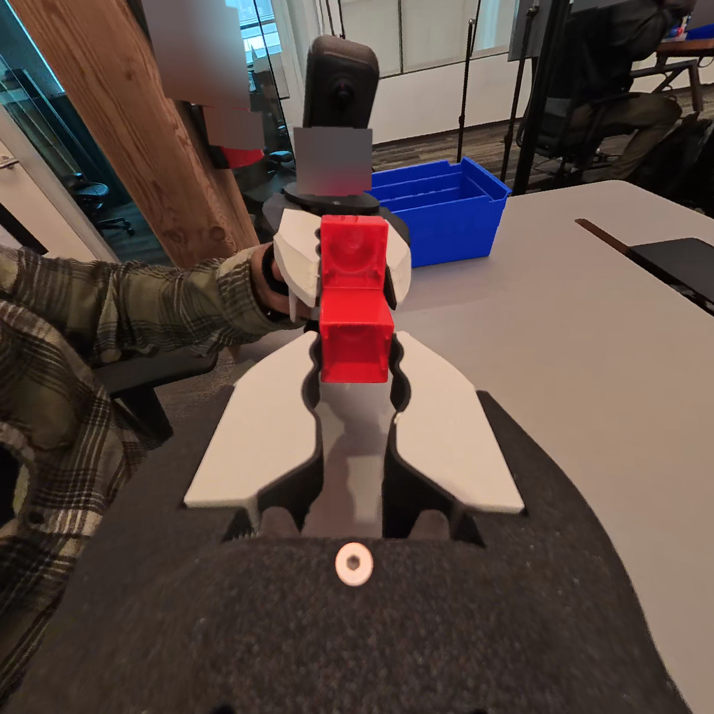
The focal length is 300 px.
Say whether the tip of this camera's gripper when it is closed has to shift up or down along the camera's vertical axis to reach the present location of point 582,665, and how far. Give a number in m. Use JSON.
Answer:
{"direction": "down", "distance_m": 0.050}

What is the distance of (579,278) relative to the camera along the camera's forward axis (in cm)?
42.7

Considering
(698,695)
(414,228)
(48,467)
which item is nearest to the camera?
(698,695)

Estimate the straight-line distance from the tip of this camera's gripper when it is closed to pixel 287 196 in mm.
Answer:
135

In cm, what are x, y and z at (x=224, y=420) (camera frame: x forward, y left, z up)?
(8.1, 3.6, -1.7)

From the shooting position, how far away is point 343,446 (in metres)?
0.297

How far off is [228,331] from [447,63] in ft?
17.608

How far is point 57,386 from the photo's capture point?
30.0 centimetres

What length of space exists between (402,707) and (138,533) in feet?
0.169

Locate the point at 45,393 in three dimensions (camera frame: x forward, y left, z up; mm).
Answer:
(289, 301, -35)

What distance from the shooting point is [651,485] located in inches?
9.24

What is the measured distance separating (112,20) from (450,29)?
197.53 inches

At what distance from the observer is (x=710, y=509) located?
0.716ft

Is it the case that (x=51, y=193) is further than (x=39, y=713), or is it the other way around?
(x=51, y=193)

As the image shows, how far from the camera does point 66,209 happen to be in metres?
1.733

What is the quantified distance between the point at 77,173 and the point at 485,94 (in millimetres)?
4927

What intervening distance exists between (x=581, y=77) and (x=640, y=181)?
0.798 metres

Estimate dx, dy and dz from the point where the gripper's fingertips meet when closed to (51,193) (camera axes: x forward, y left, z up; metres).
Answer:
(1.526, 1.702, 0.902)

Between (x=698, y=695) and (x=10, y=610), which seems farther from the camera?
(x=10, y=610)

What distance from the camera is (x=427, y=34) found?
3720 millimetres

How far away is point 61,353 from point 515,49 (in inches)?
86.18

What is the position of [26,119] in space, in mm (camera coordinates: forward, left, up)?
(2706, 2988, 2145)

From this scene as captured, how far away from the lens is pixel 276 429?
78 mm

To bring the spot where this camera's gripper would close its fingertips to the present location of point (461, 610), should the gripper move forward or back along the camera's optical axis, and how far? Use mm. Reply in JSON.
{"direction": "back", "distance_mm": 99}

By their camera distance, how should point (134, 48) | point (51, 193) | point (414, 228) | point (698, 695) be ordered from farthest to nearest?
1. point (51, 193)
2. point (134, 48)
3. point (414, 228)
4. point (698, 695)

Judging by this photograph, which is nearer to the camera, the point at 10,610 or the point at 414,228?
the point at 10,610

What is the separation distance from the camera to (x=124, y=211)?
3.477 meters
